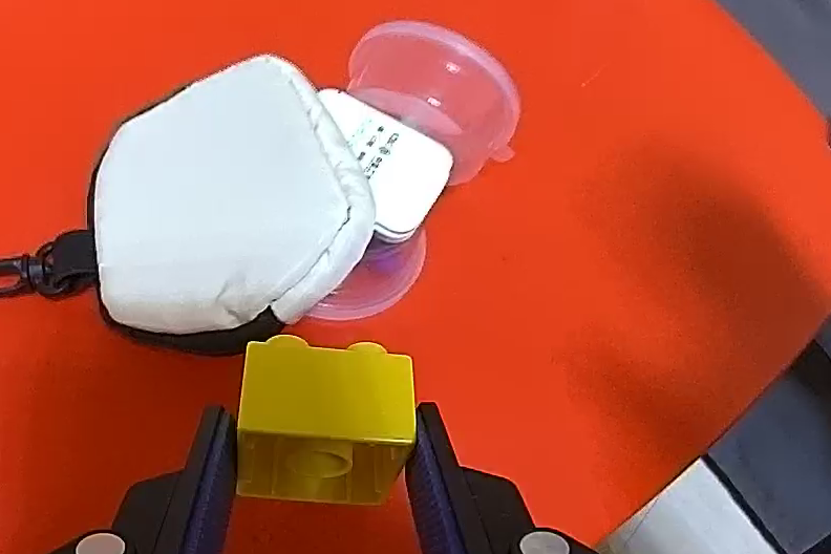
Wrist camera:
> Fingers open to 7 cm. Is the yellow toy block near [327, 422] too wide for them? Return a boolean.
False
> The location of the yellow toy block near [327, 422]: how do I move the white pouch near [229, 209] there, using the camera's left/right, up/down and forward/back? [centimetres] Positive means right and up and forward.
2.4, -4.2, -4.9
